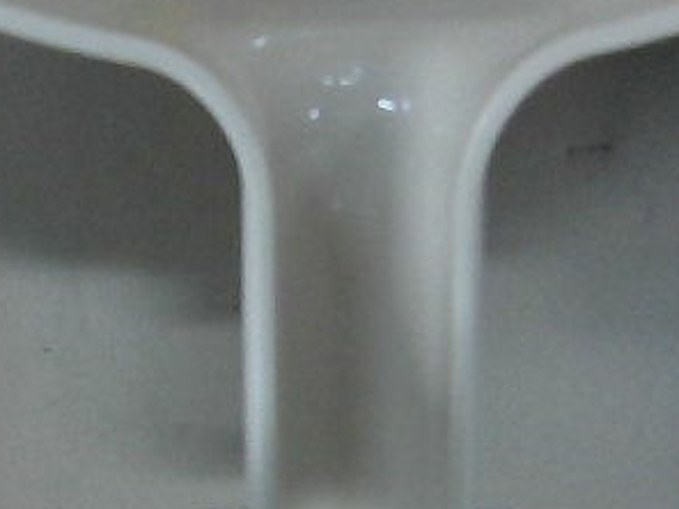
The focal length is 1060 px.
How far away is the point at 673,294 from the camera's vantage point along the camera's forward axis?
0.227 metres

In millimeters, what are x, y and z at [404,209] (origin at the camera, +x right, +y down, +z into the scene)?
(9, -6, 155)

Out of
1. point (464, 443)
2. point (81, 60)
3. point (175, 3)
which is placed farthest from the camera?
point (81, 60)

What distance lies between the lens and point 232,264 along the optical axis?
21.7cm

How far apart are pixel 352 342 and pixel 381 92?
0.037 m

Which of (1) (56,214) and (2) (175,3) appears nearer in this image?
(2) (175,3)

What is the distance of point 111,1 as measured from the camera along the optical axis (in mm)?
173

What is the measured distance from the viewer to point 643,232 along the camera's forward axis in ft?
0.732

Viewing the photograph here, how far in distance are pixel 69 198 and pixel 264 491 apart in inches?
3.53

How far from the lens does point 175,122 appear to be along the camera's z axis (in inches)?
8.23

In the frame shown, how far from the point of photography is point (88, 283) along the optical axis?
21.5 cm

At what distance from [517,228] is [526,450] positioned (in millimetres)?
50

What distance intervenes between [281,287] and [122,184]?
0.071 meters

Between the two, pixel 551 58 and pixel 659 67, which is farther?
pixel 659 67

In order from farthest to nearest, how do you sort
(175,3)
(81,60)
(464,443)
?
(81,60), (175,3), (464,443)

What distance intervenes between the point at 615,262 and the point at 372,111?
0.086m

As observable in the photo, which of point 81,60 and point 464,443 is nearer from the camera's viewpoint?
point 464,443

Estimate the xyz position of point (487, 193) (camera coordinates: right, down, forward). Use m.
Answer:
(0.030, -0.012, 0.218)

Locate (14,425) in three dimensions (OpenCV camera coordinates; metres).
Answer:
(-0.069, 0.036, 0.220)

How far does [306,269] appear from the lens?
154 mm

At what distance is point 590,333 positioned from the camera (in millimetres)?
227

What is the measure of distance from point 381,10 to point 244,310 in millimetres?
71

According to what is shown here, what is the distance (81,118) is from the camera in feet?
0.679
